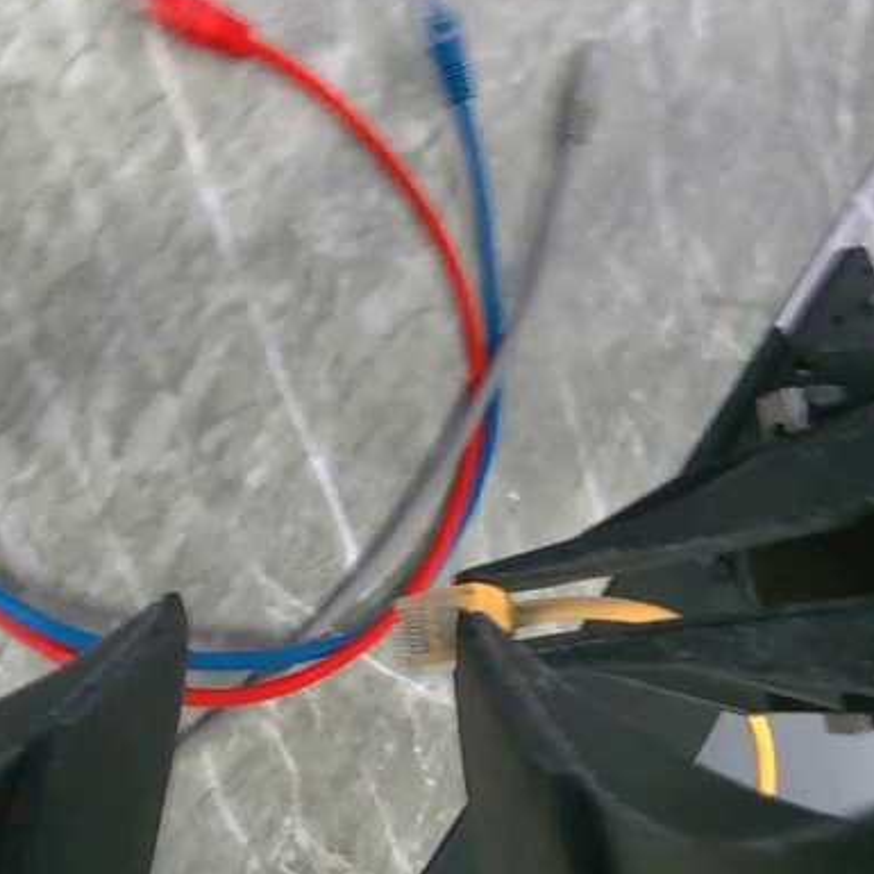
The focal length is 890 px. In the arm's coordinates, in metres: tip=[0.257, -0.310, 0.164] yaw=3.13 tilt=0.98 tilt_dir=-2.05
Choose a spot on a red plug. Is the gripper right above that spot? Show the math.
Red plug: pixel (182, 10)
Going straight down, the gripper lands at: (66, 557)
Gap right in the image: about 0.030 m
Gap up in the image: about 0.165 m
Image right, in the arm's axes = (cos(yaw), sin(yaw)) = (cos(3.13), sin(3.13)) = (-1.000, 0.012)
Image up, in the arm's axes = (-sin(yaw), cos(yaw)) = (-0.012, -1.000)
Move = gap right * image right + gap up * image up = 0.030 * (-1.000, 0.012) + 0.165 * (-0.012, -1.000) = (-0.032, -0.165) m
New position = tip + move = (0.257, -0.310) + (-0.032, -0.165) = (0.225, -0.475) m
Distance to move = sqrt((-0.032)^2 + (-0.165)^2) = 0.168 m
Lined up (within 0.02 m)? 0.168 >= 0.02, so no
